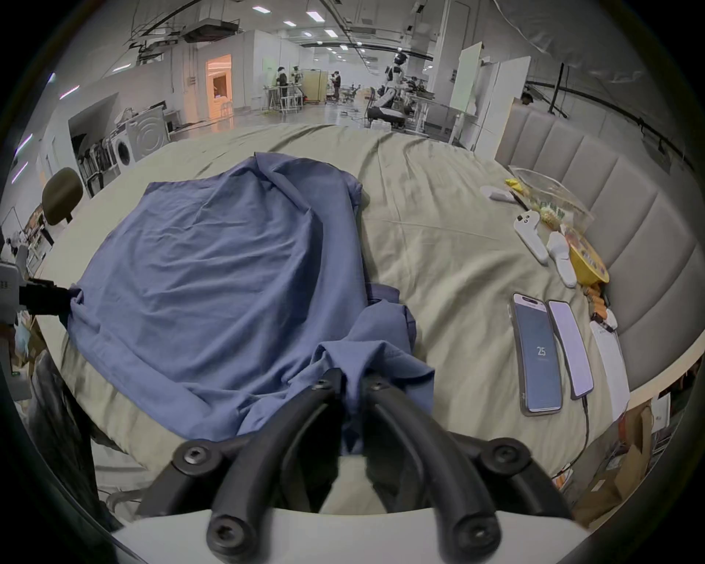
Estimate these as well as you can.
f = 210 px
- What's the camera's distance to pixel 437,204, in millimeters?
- 360 mm.
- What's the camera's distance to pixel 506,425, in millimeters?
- 135 mm.
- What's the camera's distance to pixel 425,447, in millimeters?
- 48 mm.
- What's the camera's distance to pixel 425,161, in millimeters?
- 530 mm.
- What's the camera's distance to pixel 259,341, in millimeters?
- 170 mm.
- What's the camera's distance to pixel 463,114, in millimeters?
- 2490 mm.
